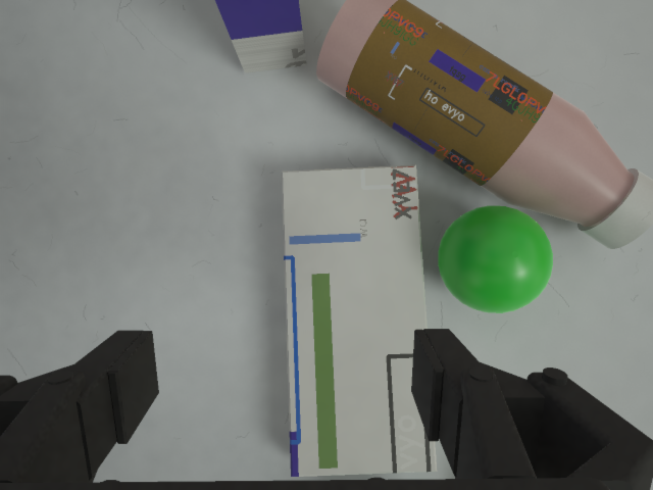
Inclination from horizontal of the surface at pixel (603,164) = 19 degrees
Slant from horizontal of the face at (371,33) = 16 degrees
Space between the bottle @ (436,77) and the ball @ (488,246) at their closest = 0.3 cm
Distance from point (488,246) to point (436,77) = 6.5 cm
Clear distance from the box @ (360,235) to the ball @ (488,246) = 0.6 cm
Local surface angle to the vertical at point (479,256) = 56 degrees
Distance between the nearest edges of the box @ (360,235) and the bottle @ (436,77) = 0.8 cm
